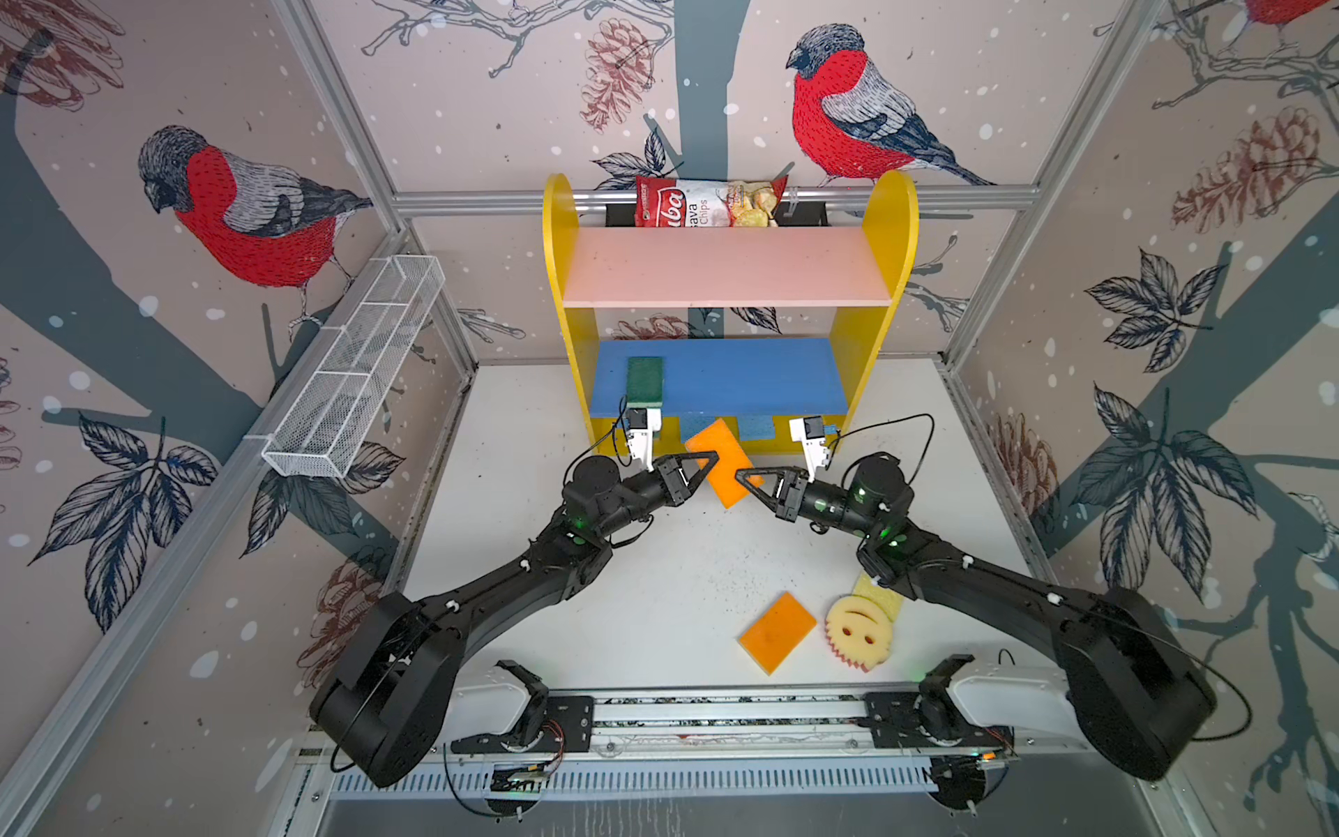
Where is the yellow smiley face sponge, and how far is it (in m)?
(860, 630), 0.809 m
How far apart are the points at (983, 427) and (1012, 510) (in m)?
0.21
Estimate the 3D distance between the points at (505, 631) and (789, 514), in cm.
37.2
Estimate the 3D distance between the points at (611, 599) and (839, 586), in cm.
39.6
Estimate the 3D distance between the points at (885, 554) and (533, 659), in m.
0.57
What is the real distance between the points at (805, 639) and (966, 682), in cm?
25.1
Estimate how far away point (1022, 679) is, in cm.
55.5
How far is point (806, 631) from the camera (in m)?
0.83
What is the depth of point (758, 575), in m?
0.90
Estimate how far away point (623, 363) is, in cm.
103.3
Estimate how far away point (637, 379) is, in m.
0.98
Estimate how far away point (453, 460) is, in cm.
106.6
